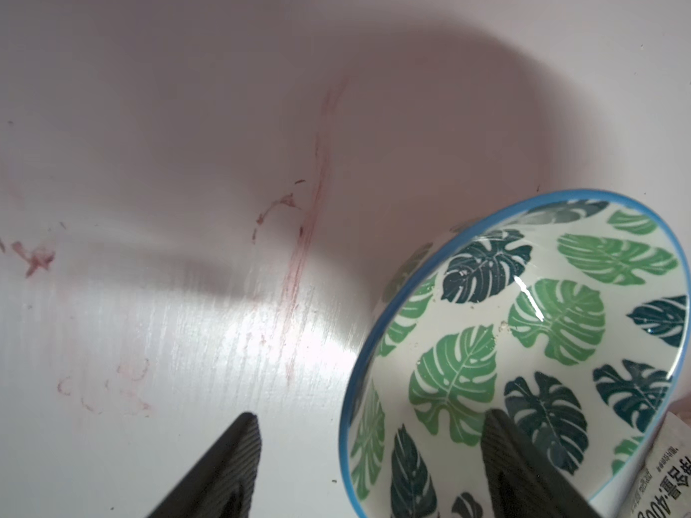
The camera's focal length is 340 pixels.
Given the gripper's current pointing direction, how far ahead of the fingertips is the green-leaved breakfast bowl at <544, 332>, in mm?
52
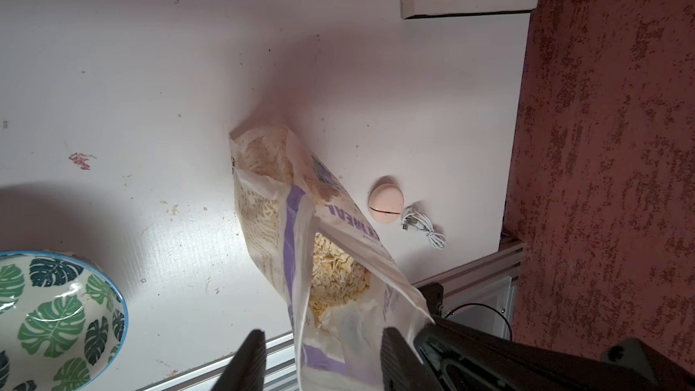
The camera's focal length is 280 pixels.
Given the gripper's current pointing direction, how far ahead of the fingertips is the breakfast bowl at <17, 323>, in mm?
93
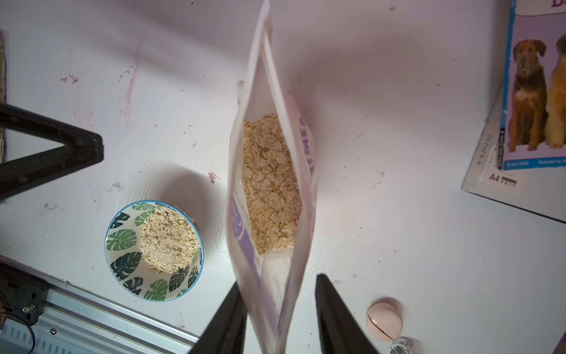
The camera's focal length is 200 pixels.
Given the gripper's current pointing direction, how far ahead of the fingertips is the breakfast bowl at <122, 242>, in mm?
128
